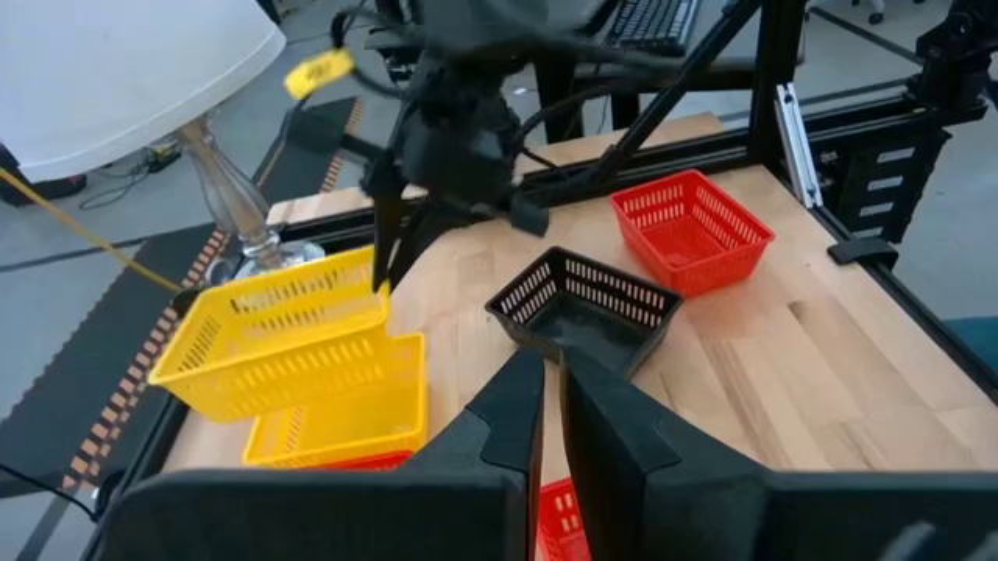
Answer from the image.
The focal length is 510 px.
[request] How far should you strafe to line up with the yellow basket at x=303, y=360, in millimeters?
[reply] Left: 144mm
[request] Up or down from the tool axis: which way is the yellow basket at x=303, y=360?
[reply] Down
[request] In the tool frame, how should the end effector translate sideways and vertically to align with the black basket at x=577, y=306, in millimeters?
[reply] Right: 68mm, down: 150mm
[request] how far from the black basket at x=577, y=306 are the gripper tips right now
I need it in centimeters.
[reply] 43.6cm
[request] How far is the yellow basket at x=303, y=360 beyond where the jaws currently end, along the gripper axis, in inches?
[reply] 7.9in
